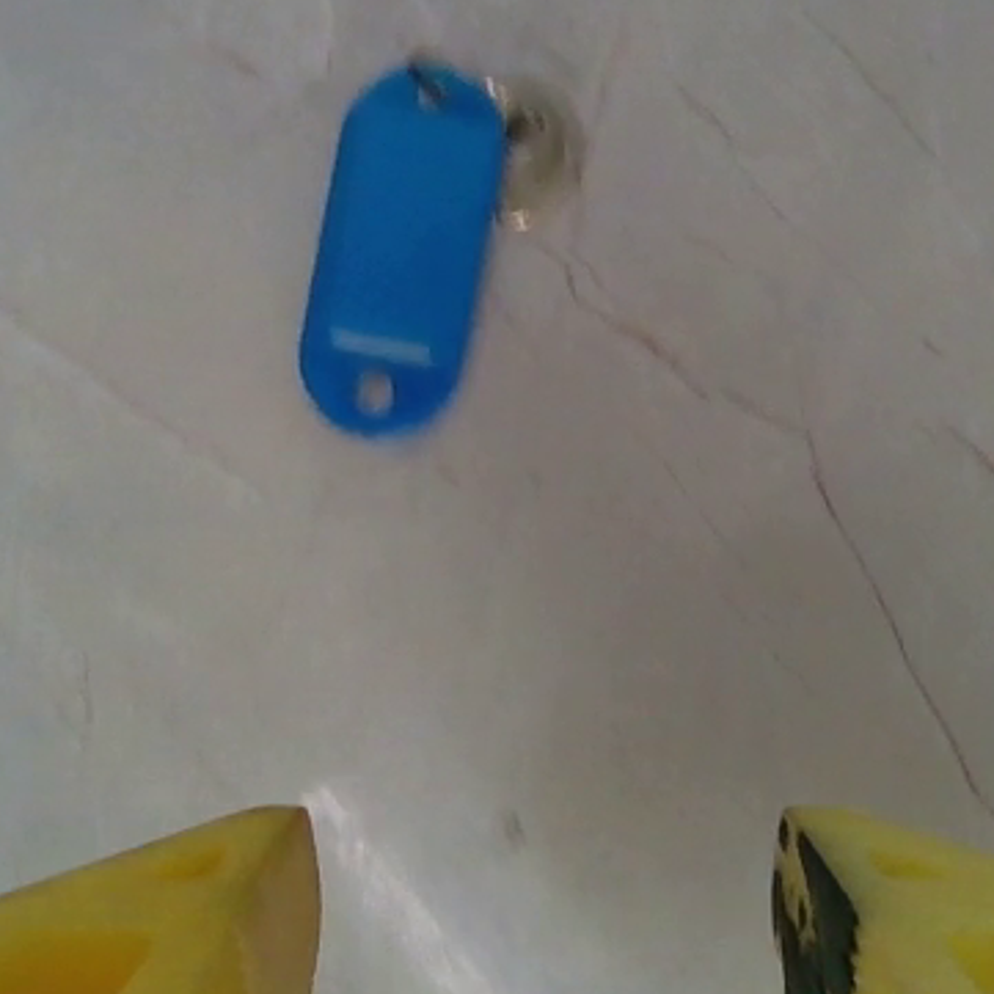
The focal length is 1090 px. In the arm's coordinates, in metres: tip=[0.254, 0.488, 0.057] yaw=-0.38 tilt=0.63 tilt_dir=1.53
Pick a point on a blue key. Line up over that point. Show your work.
Blue key: pixel (397, 260)
Where the gripper would land: (622, 785)
Error right in the picture ≈ -0.025 m
Error up in the picture ≈ 0.065 m
Picture right, in the arm's axes = (cos(yaw), sin(yaw)) = (cos(-0.38), sin(-0.38)) = (0.929, -0.371)
Picture up, in the arm's axes = (-sin(yaw), cos(yaw)) = (0.371, 0.929)
Move = error right × picture right + error up × picture up = -0.025 × (0.929, -0.371) + 0.065 × (0.371, 0.929) = (0.001, 0.070) m
Goal = tip + move = (0.254, 0.488) + (0.001, 0.070) = (0.255, 0.558) m
Length of the move = √(0.001² + 0.070²) = 0.070 m
Lined up before the move (within 0.02 m)? 0.070 ≥ 0.02, so no
